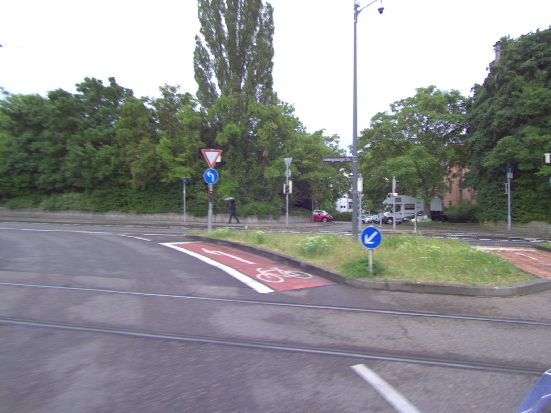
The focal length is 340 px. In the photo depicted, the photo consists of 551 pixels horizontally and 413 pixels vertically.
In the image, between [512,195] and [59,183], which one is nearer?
[512,195]

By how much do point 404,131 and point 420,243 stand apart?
21.5 metres

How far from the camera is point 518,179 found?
20.8 meters

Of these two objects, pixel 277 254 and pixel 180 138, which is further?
pixel 180 138

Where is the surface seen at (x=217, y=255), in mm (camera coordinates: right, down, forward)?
(-1477, 1195, 8714)

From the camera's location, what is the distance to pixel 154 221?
22.1 m

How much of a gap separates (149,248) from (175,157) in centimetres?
1488

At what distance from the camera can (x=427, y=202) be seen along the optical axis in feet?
101

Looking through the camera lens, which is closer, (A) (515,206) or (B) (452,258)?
(B) (452,258)

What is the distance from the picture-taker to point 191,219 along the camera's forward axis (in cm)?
2448

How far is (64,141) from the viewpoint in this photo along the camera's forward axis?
2589 centimetres

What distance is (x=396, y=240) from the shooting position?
10.5 m

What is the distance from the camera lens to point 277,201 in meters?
25.4

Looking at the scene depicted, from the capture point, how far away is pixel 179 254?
878cm

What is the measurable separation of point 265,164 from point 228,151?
312 centimetres

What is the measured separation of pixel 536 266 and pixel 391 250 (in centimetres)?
312

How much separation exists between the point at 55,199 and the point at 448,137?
3463 cm

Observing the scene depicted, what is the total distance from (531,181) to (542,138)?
330cm

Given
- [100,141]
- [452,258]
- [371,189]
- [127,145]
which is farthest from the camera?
[371,189]

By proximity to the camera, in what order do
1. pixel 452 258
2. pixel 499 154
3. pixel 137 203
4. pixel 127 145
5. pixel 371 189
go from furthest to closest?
pixel 371 189 → pixel 137 203 → pixel 127 145 → pixel 499 154 → pixel 452 258

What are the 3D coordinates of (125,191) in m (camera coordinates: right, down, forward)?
(-10.93, -1.06, 25.10)

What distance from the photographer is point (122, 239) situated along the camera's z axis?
466 inches

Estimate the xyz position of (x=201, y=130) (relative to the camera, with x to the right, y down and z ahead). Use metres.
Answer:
(-6.35, -6.26, 29.30)
